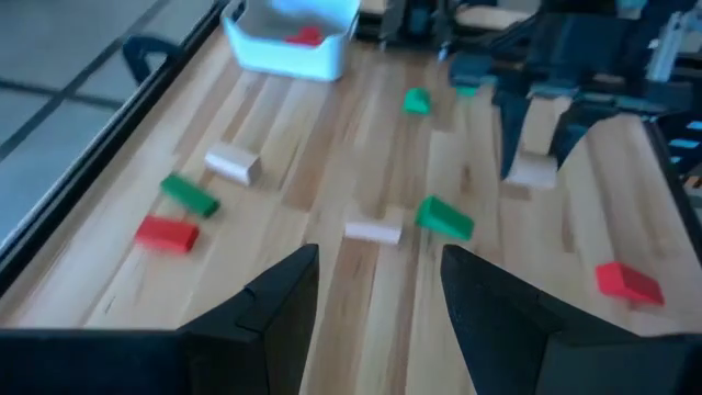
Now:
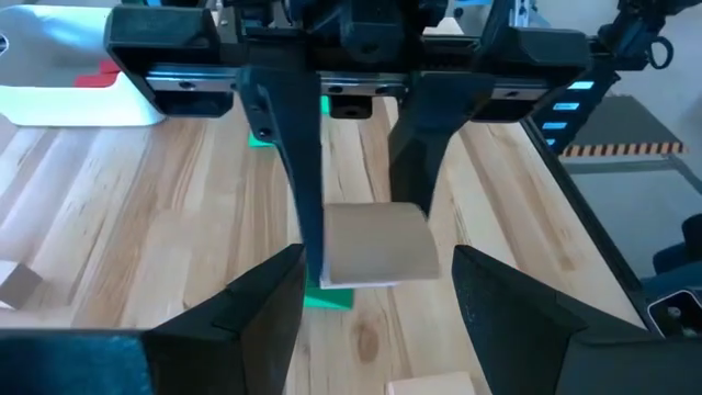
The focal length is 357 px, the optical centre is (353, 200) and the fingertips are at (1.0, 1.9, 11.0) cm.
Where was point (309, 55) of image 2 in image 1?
[524, 70]
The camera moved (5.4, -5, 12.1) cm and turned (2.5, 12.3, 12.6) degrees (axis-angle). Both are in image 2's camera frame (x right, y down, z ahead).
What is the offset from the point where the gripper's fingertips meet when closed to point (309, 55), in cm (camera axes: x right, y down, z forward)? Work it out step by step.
Same point in image 1: (524, 70)
Lens distortion: small
Without the rotation = (524, 70) rotated by (-2.5, -12.3, -12.6) degrees = (409, 72)
Disparity in x = 409 - 309 = 100 px
Pixels from centre = 409 - 353 = 56 px
Depth = (focal length * move right - pixels from centre * move ahead) / disparity = (357 * 5.4 - 56 * 12.1) / 100 = (1927.8 - 677.6) / 100 = 1250.2 / 100 = 12.5 cm
Right of the camera = (x - centre x) * depth / focal length = (309 - 353) * 12.5 / 357 = -1.5 cm
Down from the camera = (y - centre y) * depth / focal length = (55 - 200) * 12.5 / 357 = -5.1 cm
Offset = (right, down, depth) - fingertips = (-1.5, -5.1, 12.5) - (1.0, 1.9, 11.0) = (-2.5, -7.0, 1.5) cm
Would the fingertips close on that exact spot? no
